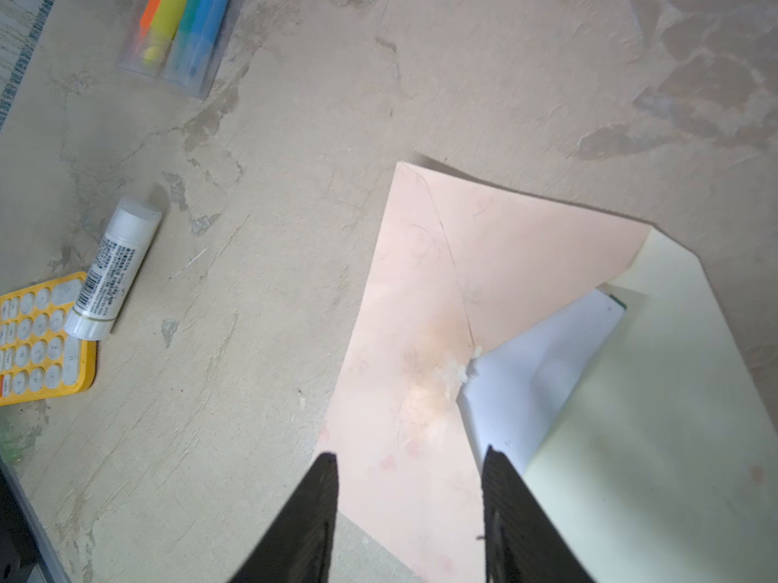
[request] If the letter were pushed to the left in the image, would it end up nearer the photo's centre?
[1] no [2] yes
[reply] [2] yes
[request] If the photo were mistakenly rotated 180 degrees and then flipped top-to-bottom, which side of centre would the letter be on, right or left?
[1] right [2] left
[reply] [2] left
